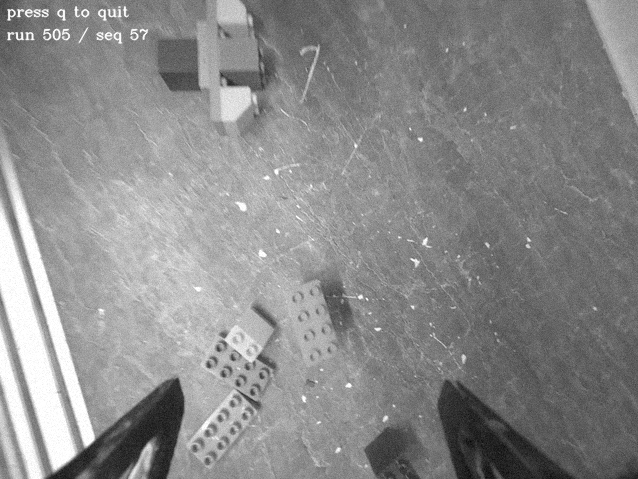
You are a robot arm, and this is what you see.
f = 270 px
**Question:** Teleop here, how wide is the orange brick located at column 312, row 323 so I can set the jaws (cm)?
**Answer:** Around 3.3 centimetres across.

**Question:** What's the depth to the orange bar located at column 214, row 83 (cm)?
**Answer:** Its depth is about 25.7 centimetres.

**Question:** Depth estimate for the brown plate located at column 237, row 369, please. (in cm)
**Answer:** That's 25.9 centimetres.

